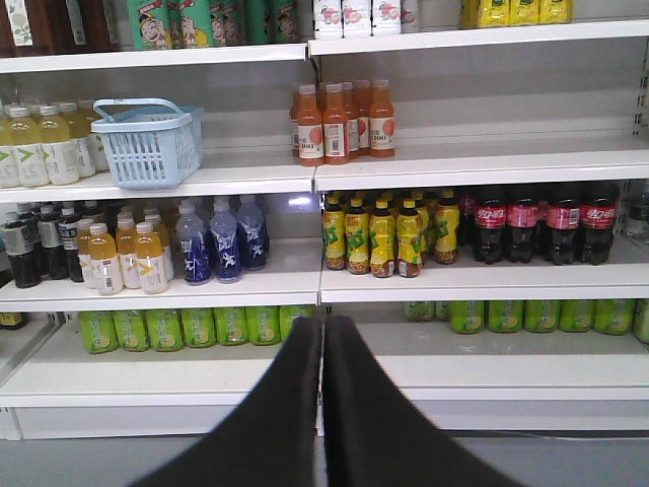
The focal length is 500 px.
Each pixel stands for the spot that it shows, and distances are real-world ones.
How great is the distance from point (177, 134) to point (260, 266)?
389mm

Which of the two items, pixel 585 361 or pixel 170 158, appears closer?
pixel 170 158

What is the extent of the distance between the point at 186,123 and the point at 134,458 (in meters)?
0.90

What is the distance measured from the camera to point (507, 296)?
1.09 meters

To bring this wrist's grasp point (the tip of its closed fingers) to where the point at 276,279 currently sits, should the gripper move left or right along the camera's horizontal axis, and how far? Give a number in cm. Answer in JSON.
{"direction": "left", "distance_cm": 11.2}

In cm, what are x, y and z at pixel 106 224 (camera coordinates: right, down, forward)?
(-59.3, -1.0, 138.7)

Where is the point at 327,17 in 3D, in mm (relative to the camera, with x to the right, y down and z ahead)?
(9, -473, 1131)

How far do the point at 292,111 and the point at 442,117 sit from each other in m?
0.41

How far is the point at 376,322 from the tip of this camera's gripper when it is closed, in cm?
131.4

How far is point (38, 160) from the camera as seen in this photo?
3.959 feet

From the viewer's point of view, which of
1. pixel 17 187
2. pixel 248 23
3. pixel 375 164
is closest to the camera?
pixel 375 164

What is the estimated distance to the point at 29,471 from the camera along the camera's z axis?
51.64 inches

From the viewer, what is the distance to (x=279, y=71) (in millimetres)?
1435

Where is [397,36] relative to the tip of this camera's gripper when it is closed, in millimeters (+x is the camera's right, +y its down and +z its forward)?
(154, -430, 927)

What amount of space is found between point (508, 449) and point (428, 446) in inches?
55.94

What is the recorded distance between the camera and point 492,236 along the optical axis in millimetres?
1167

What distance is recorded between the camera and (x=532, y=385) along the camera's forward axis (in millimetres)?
1279

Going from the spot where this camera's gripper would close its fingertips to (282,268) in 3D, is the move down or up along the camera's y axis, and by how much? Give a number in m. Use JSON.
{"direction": "down", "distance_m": 0.071}

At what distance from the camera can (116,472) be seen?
1294 millimetres

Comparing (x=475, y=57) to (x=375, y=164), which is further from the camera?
(x=475, y=57)

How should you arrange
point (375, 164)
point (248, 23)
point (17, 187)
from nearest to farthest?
point (375, 164)
point (17, 187)
point (248, 23)

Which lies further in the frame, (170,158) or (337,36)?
(337,36)

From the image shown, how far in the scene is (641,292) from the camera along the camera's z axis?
48.29 inches

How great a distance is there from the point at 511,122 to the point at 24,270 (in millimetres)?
1359

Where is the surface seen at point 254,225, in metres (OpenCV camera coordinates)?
(-0.166, -0.006, 1.211)

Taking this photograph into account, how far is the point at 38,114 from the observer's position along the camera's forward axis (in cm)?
122.9

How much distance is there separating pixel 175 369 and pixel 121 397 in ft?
0.67
